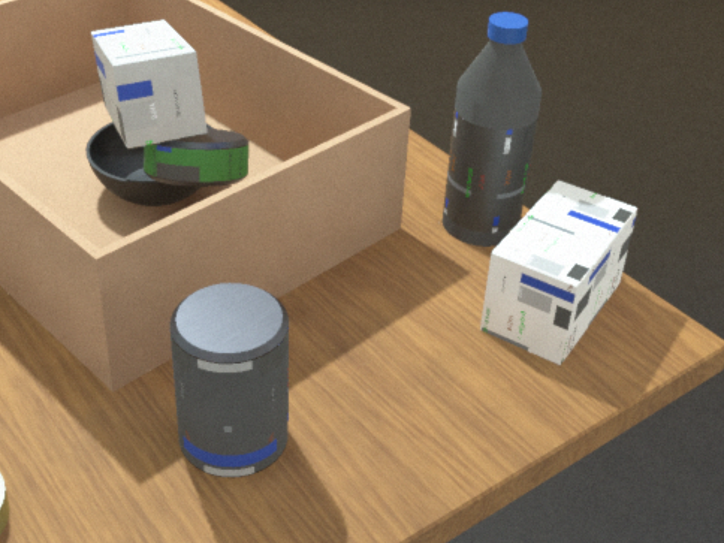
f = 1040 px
[request] How far is point (461, 255) from me, looking through this camera?
[reply] Approximately 88.9 cm.
[request] Tell me the distance between the camera and point (374, 162).
[reply] It's 84.0 cm away.
[request] Tell me the distance between the camera and the can seen at (199, 159).
[reply] It's roughly 80.3 cm from the lens.
